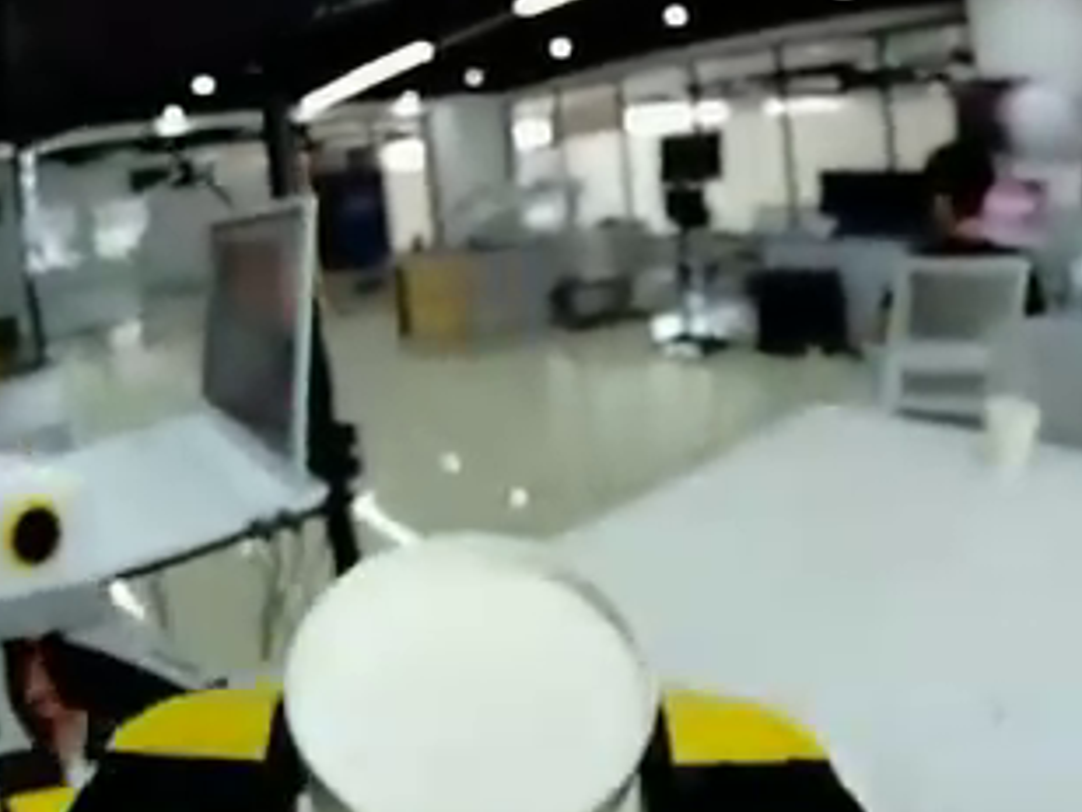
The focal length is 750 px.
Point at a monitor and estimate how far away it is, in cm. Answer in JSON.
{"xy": [264, 250], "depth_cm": 66.9}
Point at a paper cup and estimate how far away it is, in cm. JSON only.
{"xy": [467, 687], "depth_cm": 9.5}
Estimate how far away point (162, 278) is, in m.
5.08
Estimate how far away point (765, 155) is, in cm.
484.6
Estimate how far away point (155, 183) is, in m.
5.00
